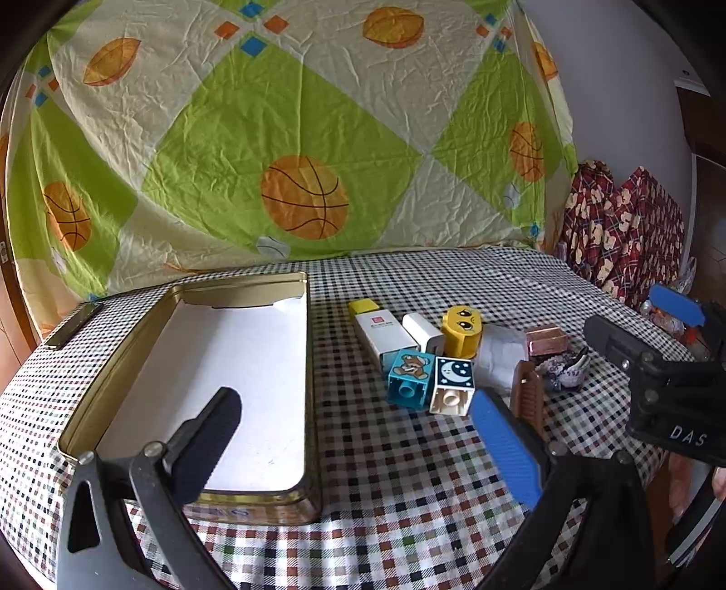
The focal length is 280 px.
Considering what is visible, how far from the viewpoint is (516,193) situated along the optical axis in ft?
1.796

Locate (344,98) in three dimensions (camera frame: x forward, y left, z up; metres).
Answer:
(0.379, 0.017, 0.369)

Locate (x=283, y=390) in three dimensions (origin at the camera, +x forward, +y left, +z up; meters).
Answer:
(0.228, 0.062, -0.069)

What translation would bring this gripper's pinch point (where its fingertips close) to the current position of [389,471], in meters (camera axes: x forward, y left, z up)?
(0.032, -0.024, -0.073)

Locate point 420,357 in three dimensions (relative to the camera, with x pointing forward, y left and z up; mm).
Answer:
(224, -55, -39)

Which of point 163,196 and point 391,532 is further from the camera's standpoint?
point 163,196

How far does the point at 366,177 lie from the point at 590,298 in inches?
18.81

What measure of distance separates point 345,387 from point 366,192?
369 millimetres

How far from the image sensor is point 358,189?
1.530 ft

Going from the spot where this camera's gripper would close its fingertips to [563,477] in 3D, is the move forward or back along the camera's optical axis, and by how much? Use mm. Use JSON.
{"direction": "back", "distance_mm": 83}

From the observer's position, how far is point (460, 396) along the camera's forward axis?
193 millimetres

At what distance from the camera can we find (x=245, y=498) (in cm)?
10.1

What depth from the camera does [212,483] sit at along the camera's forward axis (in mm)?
142

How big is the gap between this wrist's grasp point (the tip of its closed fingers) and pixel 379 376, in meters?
0.124

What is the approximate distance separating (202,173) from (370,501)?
497 mm

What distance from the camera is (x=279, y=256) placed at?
1.683 feet

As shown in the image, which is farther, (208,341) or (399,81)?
(399,81)

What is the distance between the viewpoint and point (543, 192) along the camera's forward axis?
1.795 feet

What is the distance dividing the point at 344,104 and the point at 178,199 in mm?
335

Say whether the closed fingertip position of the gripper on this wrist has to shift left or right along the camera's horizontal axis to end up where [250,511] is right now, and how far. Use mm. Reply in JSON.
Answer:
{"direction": "left", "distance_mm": 56}

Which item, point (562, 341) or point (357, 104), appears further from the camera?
point (357, 104)

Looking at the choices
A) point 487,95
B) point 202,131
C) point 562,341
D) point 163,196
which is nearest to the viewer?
point 562,341

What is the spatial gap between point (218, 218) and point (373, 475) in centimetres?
45.8

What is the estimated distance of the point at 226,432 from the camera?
0.088m

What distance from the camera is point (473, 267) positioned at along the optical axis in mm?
491

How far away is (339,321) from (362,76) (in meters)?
0.433

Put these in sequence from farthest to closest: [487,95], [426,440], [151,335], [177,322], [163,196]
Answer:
[487,95]
[163,196]
[177,322]
[151,335]
[426,440]
